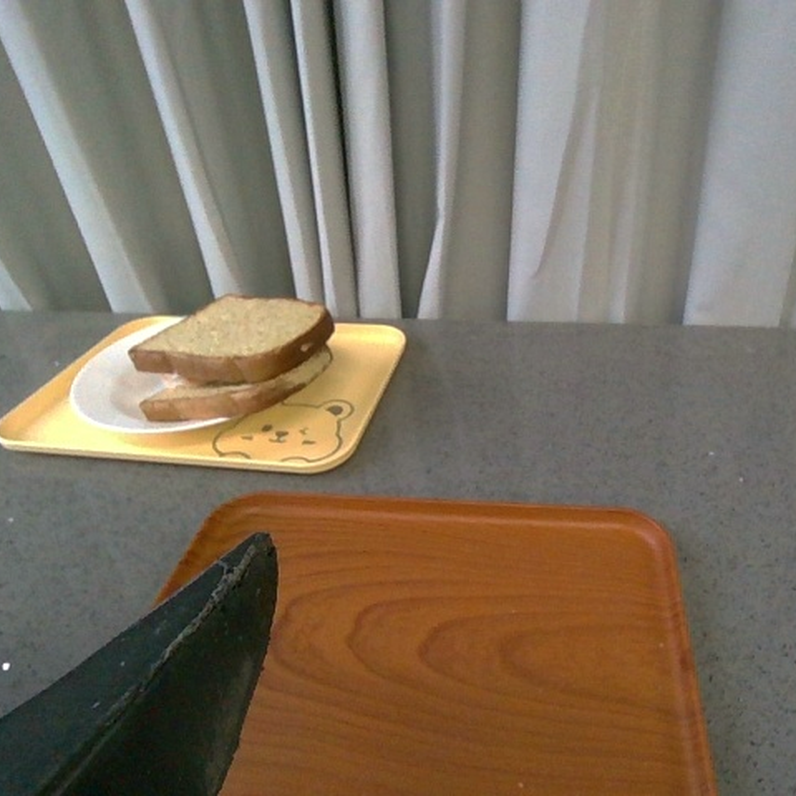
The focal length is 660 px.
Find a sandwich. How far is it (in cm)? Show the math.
Position in the image: (236, 357)
Opposite edges: (151, 372), (331, 334)
Size in the image = sqrt((331 - 151)^2 + (372 - 334)^2) = 184 px
Real size: about 14.6 cm
Depth = focal length * real size / size in the image = 660 * 14.6 / 184 = 52.4 cm
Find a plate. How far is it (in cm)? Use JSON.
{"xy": [106, 390], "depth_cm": 57.2}
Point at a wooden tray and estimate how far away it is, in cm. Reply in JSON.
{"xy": [465, 647], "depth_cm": 36.7}
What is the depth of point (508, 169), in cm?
62.4
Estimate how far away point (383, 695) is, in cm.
34.4
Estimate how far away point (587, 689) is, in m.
0.345
